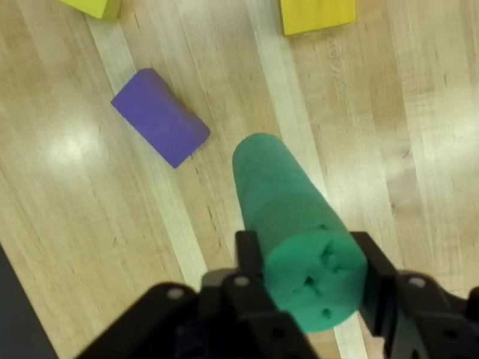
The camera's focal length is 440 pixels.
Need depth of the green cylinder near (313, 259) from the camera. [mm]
141 mm.
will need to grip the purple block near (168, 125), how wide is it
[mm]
40 mm.
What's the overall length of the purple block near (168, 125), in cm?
7.5 cm.
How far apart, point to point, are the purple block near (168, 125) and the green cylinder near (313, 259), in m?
0.242 m.
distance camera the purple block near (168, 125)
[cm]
35.5 cm.
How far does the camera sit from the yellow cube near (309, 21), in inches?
12.1 in.
